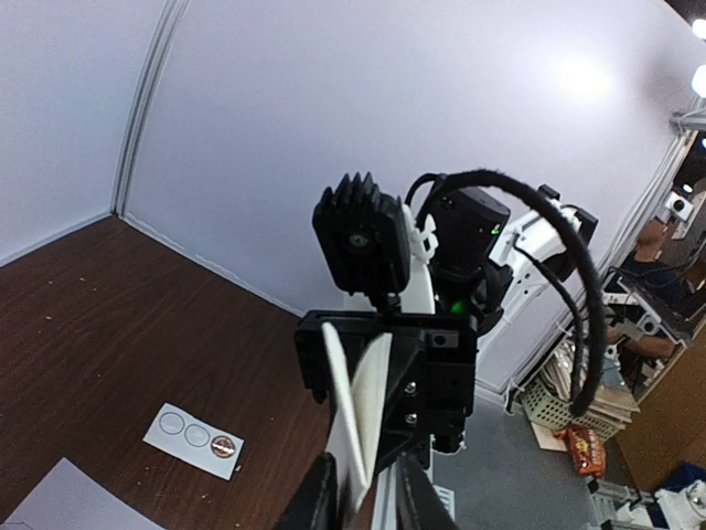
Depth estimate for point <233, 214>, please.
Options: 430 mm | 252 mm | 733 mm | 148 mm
733 mm
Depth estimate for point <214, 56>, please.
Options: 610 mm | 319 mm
610 mm
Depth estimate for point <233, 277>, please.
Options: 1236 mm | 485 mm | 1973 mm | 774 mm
774 mm
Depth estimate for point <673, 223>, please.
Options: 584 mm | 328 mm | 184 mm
584 mm
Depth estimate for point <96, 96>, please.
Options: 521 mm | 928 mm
521 mm
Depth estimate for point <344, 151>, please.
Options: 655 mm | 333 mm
655 mm
